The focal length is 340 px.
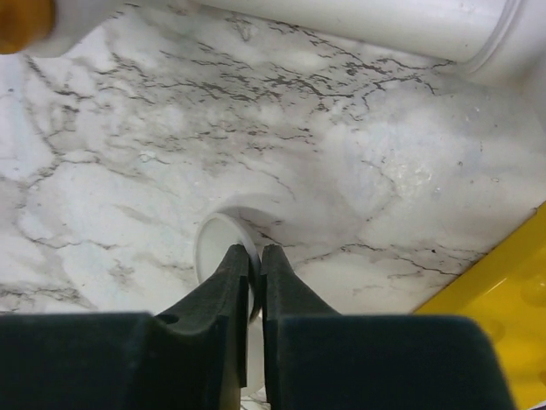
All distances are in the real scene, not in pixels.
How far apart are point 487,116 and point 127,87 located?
140mm

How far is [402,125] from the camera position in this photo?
0.429ft

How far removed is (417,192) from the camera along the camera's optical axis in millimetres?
142

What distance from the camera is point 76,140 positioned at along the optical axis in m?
0.155

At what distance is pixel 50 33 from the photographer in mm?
78

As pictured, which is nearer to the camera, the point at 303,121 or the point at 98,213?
the point at 303,121

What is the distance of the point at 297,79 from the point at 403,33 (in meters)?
0.043

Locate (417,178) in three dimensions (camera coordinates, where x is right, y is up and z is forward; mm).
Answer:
(59, 11, 139)

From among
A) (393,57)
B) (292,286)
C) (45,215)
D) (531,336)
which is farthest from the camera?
(45,215)

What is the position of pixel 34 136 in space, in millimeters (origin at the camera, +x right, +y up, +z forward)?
(-111, 32, 158)

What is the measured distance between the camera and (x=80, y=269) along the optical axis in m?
0.193

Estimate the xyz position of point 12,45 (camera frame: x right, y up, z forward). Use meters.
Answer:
(-0.057, 0.035, 0.074)

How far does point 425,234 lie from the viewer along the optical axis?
150 millimetres

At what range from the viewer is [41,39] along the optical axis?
0.078 m

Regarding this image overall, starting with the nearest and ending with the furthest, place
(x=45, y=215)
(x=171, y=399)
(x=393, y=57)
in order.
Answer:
(x=171, y=399) < (x=393, y=57) < (x=45, y=215)

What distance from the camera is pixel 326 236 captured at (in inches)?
6.23

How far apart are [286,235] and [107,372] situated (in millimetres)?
133

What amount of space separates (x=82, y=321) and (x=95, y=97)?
137 millimetres

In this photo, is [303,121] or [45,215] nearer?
[303,121]

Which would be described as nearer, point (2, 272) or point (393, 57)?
point (393, 57)

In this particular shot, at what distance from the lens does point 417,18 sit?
0.302 feet

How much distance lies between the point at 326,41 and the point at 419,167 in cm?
6.1

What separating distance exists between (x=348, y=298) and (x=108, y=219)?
128 mm
